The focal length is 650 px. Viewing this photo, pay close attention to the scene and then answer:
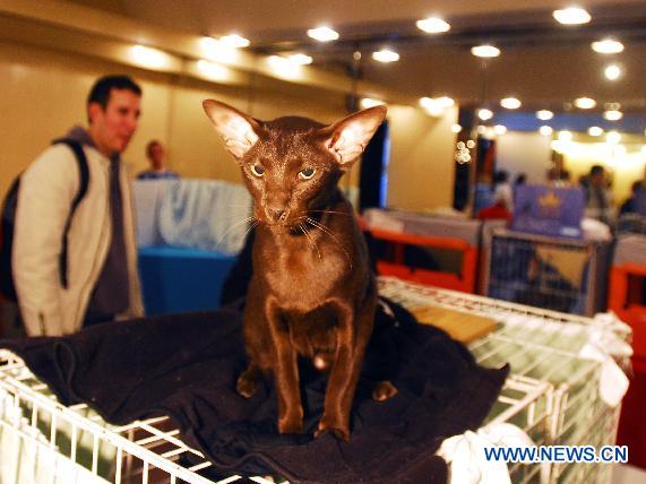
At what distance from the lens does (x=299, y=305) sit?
684mm

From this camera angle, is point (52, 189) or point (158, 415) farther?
point (52, 189)

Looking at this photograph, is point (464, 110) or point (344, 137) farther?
point (464, 110)

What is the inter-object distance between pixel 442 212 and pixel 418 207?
145 millimetres

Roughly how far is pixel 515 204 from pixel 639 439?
0.93 metres

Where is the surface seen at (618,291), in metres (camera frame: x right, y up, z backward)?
(0.95, -0.16, -2.08)

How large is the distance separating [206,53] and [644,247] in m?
2.14

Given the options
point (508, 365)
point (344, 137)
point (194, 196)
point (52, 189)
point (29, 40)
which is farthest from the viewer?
point (194, 196)

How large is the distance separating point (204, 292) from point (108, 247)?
3.71ft

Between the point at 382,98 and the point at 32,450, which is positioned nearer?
the point at 32,450

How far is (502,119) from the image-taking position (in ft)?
9.11

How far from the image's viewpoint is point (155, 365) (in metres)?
0.87

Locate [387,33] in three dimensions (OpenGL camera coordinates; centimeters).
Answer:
(27, 87, -271)

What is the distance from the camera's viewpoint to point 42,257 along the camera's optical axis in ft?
4.94

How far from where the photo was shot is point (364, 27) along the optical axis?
8.12ft

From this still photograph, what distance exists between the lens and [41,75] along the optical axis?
2.62 m

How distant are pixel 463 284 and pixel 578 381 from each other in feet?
5.31

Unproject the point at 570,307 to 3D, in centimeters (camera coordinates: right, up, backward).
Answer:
(83, -22, -219)

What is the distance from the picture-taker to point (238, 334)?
98 centimetres

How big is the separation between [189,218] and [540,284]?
1.59 metres

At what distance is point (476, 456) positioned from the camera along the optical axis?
56cm

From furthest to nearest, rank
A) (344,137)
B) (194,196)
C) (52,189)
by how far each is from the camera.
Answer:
(194,196), (52,189), (344,137)

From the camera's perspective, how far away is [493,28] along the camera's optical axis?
262 centimetres
